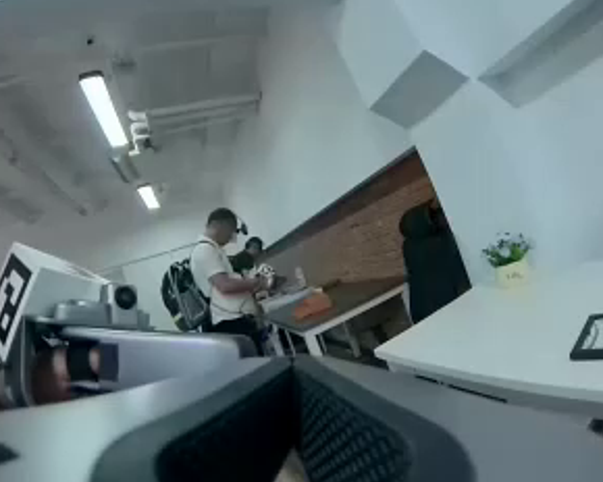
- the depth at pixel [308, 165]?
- Roughly 99.8 inches.
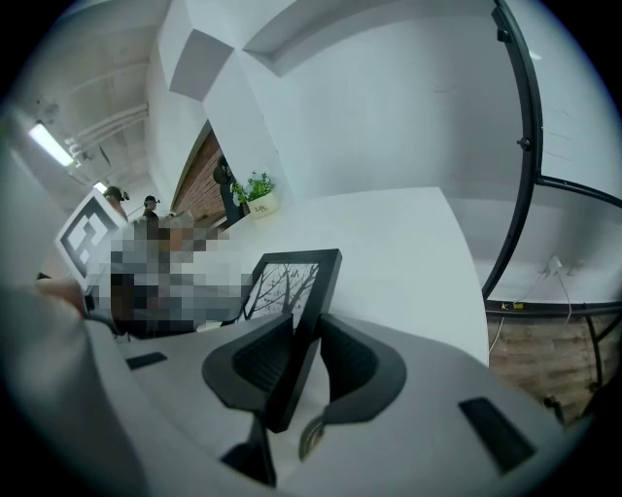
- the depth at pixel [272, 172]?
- Roughly 23.0 inches.
